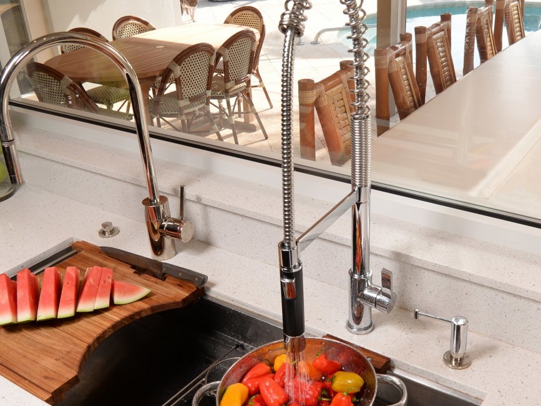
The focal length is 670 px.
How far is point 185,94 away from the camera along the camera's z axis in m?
1.60

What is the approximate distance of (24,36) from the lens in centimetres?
188

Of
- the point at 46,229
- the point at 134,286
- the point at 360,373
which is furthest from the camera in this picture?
the point at 46,229

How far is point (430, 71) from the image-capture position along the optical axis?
1.25 m

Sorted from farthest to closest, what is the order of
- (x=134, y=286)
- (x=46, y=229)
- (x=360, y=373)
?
(x=46, y=229)
(x=134, y=286)
(x=360, y=373)

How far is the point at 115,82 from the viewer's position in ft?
5.88

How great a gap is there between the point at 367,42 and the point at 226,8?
1.31 ft

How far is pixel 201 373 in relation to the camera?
51.0 inches

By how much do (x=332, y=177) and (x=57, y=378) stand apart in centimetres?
64

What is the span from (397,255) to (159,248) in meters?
0.52

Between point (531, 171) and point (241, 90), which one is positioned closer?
point (531, 171)

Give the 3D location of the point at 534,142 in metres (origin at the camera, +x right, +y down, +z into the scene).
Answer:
(0.49, -0.11, 1.21)

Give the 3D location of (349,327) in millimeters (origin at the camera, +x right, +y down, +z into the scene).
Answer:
(139, 218, 1150)

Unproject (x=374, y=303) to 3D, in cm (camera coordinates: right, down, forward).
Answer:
(17, 17, 109)

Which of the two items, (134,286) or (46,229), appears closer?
(134,286)

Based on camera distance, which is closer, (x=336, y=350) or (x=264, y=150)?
(x=336, y=350)

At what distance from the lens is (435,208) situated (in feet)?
3.91

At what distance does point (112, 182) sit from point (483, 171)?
868mm

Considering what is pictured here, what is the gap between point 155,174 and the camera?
55.4 inches

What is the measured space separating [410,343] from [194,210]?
58cm

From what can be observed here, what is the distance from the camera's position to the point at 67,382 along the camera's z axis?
1.13 meters

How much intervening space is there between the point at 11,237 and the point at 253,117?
0.63 metres

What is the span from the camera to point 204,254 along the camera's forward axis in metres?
1.45
